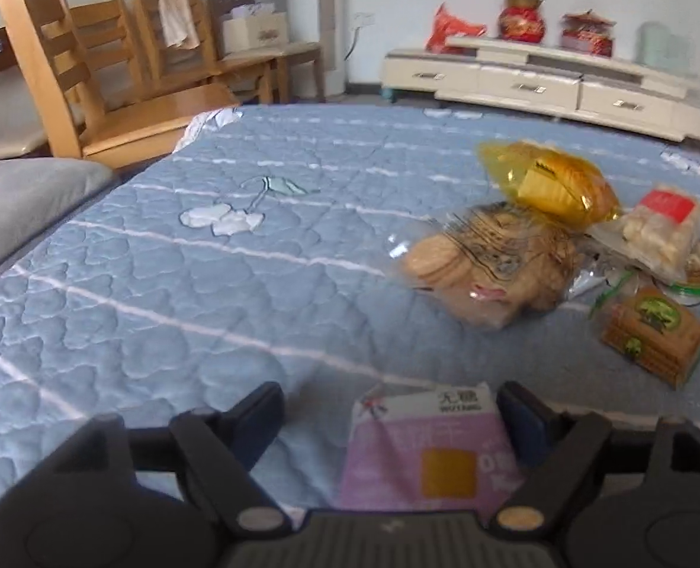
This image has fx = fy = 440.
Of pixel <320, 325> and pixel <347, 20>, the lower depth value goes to pixel <320, 325>.
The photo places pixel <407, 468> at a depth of 4.1 in.
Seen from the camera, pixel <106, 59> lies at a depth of 52.7 in.
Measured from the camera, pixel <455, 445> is 4.3 in away.
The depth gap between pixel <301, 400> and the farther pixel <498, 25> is 77.0 in.
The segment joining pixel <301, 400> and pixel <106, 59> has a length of 68.6 in.
